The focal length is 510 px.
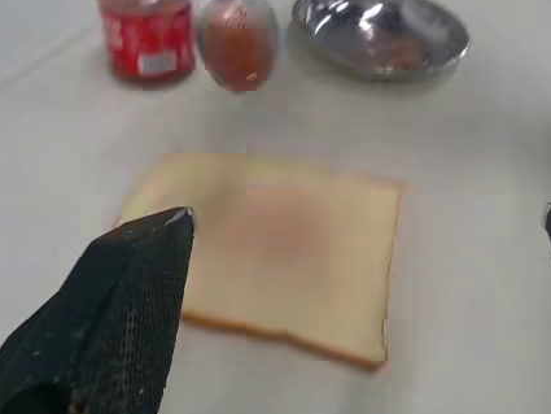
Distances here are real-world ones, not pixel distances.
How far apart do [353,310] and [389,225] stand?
0.054 metres

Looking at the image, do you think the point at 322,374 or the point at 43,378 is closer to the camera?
the point at 43,378

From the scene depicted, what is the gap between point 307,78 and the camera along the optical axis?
1.189 feet

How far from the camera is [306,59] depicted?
1.247ft

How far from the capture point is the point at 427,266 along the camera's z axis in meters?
0.252

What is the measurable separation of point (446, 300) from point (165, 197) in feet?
0.476

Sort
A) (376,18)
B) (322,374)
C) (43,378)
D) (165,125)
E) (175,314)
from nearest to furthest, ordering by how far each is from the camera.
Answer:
(43,378) → (175,314) → (322,374) → (165,125) → (376,18)

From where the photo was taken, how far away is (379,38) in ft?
1.318

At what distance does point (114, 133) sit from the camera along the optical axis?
312 mm

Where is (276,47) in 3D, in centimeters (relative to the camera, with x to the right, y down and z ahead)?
(0.0, -5.8, 18.6)

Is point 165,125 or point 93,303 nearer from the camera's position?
point 93,303

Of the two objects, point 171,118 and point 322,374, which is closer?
point 322,374

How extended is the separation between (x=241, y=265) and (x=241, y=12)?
4.47 inches

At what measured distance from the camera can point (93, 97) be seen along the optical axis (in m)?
0.333

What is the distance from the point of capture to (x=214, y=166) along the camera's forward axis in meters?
0.278

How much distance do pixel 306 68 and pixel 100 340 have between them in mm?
330

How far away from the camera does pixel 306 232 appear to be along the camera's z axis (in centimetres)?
25.2

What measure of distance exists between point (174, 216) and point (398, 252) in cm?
18.3

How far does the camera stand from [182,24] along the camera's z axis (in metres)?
0.320

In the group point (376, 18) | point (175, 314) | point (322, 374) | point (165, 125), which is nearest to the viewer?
point (175, 314)

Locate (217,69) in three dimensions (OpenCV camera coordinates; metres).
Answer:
(-0.020, -0.048, 0.181)

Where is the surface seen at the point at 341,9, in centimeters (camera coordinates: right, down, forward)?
(5.5, -16.3, 41.5)

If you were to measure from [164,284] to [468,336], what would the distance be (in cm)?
18.0
